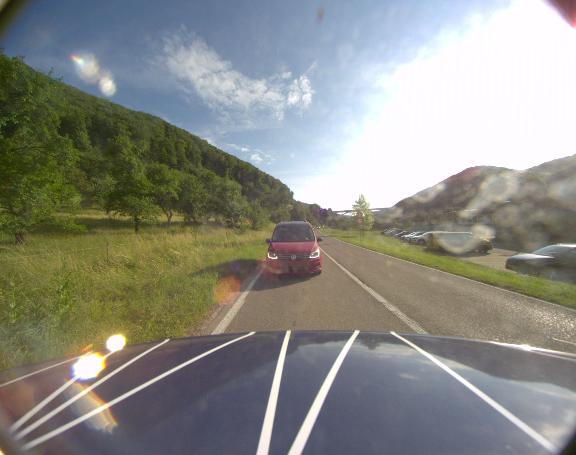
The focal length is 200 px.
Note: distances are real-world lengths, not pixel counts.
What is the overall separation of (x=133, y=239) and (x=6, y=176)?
21.6 ft

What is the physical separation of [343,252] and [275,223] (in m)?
41.6

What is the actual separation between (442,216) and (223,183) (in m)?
55.9

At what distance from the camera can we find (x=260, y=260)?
10.0 m

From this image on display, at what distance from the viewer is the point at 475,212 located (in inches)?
1793

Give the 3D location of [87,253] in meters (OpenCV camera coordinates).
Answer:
(-10.71, 1.25, 10.75)

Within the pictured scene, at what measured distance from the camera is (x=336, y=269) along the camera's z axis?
7973mm

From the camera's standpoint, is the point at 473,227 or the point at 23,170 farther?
the point at 473,227

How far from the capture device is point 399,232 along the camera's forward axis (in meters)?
47.4

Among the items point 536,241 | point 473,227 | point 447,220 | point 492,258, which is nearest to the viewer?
point 492,258

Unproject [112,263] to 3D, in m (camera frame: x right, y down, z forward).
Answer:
(-6.58, 1.26, 7.55)

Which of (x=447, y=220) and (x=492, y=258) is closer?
(x=492, y=258)

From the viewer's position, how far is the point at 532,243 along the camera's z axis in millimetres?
22576

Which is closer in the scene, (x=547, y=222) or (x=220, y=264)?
(x=220, y=264)

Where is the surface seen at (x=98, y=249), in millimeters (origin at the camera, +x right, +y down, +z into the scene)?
(-11054, 1155, 11748)

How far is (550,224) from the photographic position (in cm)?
1990

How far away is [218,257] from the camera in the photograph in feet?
33.4

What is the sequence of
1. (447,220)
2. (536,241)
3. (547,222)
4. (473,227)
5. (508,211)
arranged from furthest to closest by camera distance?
(447,220) > (473,227) > (508,211) > (536,241) > (547,222)

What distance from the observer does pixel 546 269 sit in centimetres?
978

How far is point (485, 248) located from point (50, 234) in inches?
1424

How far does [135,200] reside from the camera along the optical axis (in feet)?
57.3

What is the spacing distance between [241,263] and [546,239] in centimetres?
3052

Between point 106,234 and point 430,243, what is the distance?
29.1 m
